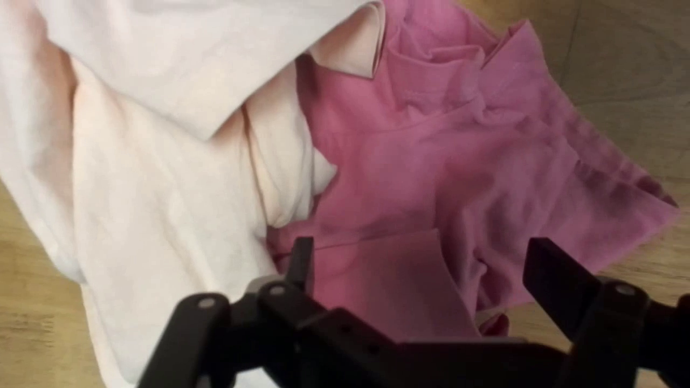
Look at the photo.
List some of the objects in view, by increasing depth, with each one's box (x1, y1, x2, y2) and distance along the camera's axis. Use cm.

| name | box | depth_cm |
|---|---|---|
| cream cloth garment | [0, 0, 384, 386] | 17.0 |
| pink cloth garment | [269, 0, 677, 337] | 19.2 |

